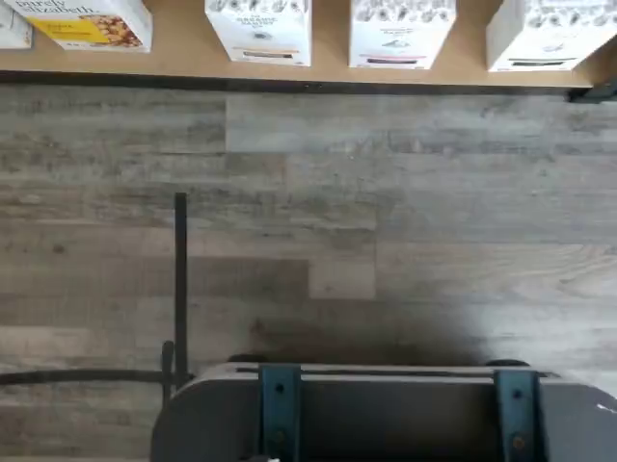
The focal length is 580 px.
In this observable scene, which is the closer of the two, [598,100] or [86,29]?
[86,29]

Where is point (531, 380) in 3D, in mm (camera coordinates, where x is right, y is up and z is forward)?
(208, -135, 566)

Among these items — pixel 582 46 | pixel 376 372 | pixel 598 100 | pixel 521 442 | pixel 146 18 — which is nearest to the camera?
pixel 521 442

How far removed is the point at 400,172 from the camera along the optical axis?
934 millimetres

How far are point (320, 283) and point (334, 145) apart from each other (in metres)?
0.224

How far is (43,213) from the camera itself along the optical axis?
951mm

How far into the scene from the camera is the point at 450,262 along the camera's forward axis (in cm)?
92.5

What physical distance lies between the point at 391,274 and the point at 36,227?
581 millimetres

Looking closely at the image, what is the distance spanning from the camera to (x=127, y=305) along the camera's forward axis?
3.089ft

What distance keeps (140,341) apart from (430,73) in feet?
2.018

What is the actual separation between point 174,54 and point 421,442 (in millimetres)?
648

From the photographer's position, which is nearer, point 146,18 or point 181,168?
point 146,18

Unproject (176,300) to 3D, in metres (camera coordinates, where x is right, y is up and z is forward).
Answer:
(-0.226, -0.096, 0.939)

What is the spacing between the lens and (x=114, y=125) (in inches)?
37.50

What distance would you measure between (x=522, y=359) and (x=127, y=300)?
2.081 feet

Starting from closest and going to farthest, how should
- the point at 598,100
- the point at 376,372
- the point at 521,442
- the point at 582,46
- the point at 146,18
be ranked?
the point at 521,442 < the point at 376,372 < the point at 582,46 < the point at 146,18 < the point at 598,100

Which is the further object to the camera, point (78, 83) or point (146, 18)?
point (78, 83)

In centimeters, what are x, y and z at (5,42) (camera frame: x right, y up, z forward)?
(-45.7, 29.2, 85.6)

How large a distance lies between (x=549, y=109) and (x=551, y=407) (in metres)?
0.524

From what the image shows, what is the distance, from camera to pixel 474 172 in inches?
36.63

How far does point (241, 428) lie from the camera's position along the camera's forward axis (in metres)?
0.598

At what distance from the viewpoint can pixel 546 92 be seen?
36.23 inches

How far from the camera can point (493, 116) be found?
0.934 m
